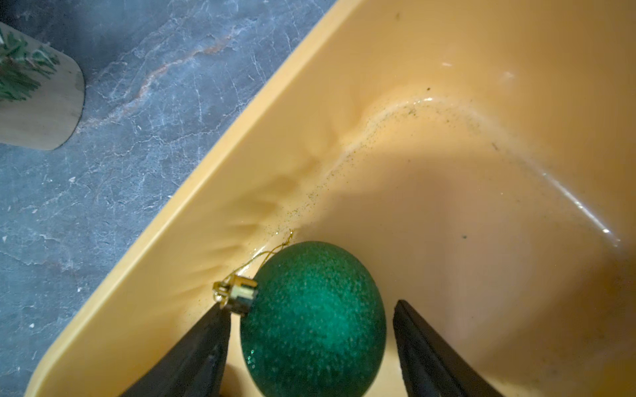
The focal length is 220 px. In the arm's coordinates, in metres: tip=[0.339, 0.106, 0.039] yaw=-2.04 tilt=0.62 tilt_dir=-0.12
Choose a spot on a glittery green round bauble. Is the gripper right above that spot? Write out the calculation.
Glittery green round bauble: at (314, 323)
Spot straight below the gripper: (314, 319)
Offset right in the picture ≈ 0.006 m
Offset up in the picture ≈ 0.009 m
Picture right, in the arm's axes = (cos(yaw), sin(yaw)) = (cos(-2.04), sin(-2.04)) = (-0.452, -0.892)
Picture up, in the arm's axes = (-sin(yaw), cos(yaw)) = (0.892, -0.452)
Move = offset right × picture right + offset up × picture up = 0.006 × (-0.452, -0.892) + 0.009 × (0.892, -0.452) = (0.005, -0.009) m
Target = tip + move = (0.339, 0.106) + (0.005, -0.009) = (0.344, 0.097) m
Distance to move = √(0.005² + (-0.009)²) = 0.010 m
Lined up (within 0.02 m)? 0.010 < 0.02, so yes
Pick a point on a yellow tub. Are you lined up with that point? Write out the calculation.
Yellow tub: at (434, 141)
Spot straight below the gripper: (314, 319)
Offset right in the picture ≈ 0.057 m
Offset up in the picture ≈ 0.077 m
Picture right, in the arm's axes = (cos(yaw), sin(yaw)) = (cos(-2.04), sin(-2.04)) = (-0.452, -0.892)
Picture up, in the arm's axes = (-sin(yaw), cos(yaw)) = (0.892, -0.452)
Move = offset right × picture right + offset up × picture up = 0.057 × (-0.452, -0.892) + 0.077 × (0.892, -0.452) = (0.043, -0.086) m
Target = tip + move = (0.339, 0.106) + (0.043, -0.086) = (0.382, 0.020) m
Distance to move = √(0.043² + (-0.086)²) = 0.096 m
Lined up (within 0.02 m)? 0.096 ≥ 0.02, so no
